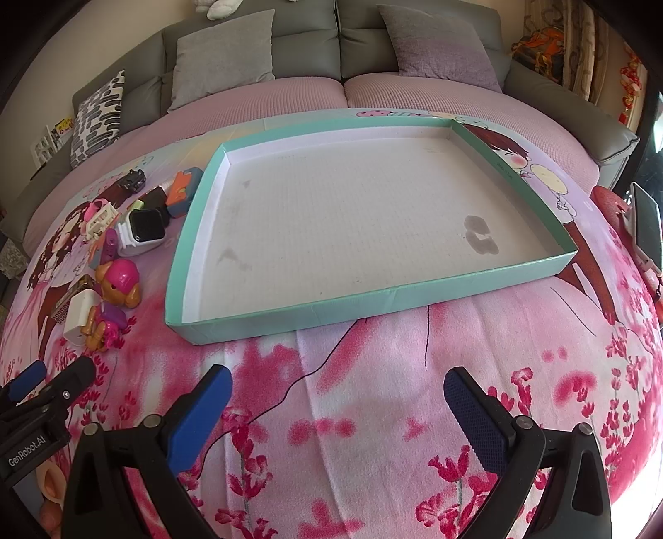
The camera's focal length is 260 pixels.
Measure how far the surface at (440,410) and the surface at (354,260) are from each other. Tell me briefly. Around 0.106 m, point to point.
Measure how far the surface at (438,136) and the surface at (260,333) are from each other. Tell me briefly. Around 0.307 m, point to point.
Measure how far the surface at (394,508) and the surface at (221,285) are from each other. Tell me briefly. Around 0.170 m, point to point.
